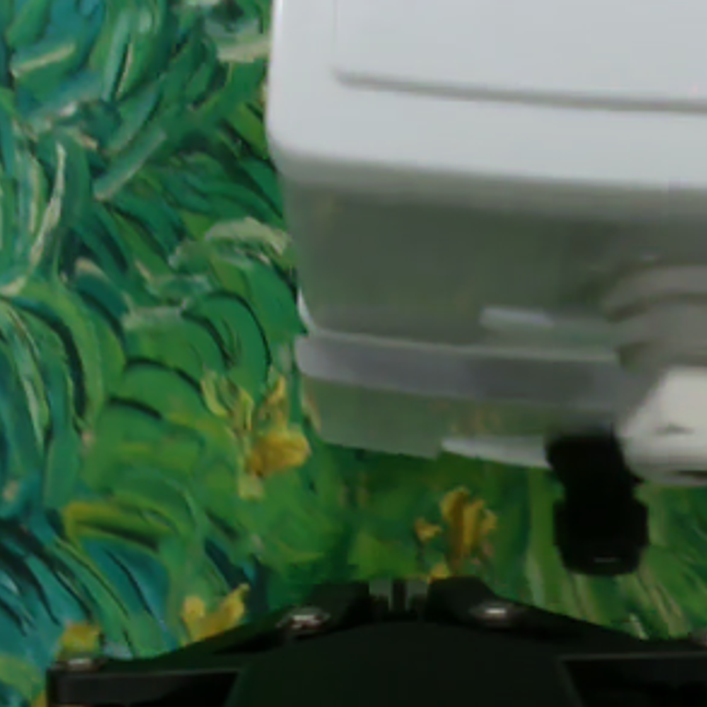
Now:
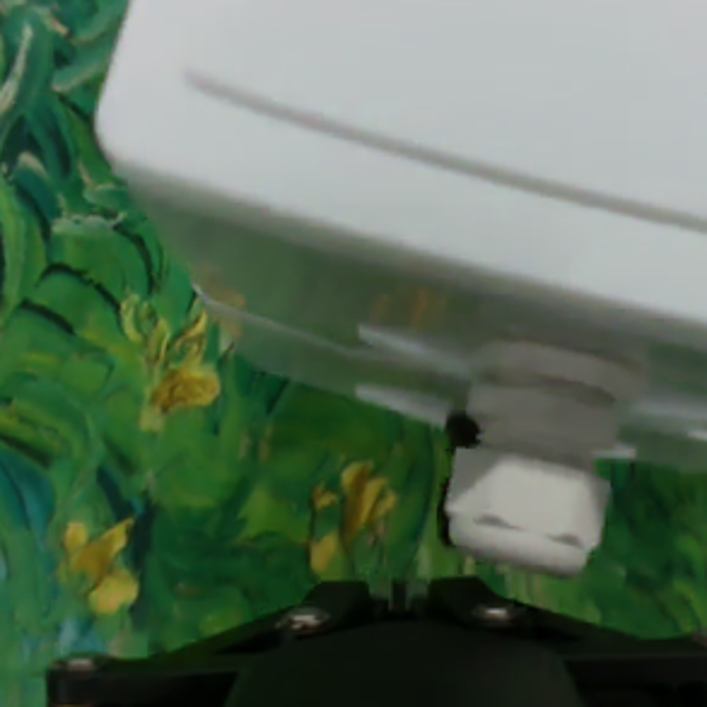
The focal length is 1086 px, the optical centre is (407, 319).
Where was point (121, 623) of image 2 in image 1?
hidden
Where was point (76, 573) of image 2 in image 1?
hidden
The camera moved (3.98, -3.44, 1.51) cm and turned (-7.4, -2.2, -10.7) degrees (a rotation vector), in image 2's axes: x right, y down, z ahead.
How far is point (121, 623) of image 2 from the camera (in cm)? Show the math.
Match in image 1: hidden, so can't triangulate
Depth ≈ 35.6 cm
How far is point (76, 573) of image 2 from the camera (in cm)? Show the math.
Match in image 1: hidden, so can't triangulate
Depth ≈ 35.7 cm
